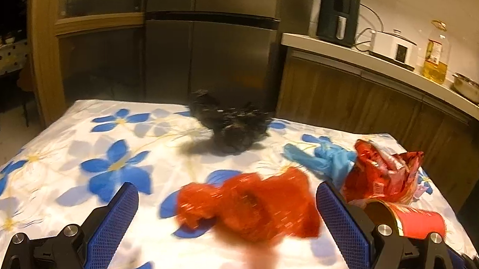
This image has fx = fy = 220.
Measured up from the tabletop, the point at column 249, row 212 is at 0.048 meters.
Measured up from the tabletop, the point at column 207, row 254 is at 0.000 meters.
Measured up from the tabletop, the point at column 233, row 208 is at 0.044 meters.
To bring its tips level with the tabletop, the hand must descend 0.079 meters.
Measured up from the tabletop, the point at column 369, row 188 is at 0.050 meters.
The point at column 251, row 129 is 0.038 meters above the tabletop.
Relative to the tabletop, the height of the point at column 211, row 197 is 0.031 meters.
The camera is 0.169 meters above the tabletop.
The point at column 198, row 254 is 0.000 meters above the tabletop.
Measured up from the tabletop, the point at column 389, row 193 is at 0.057 meters.
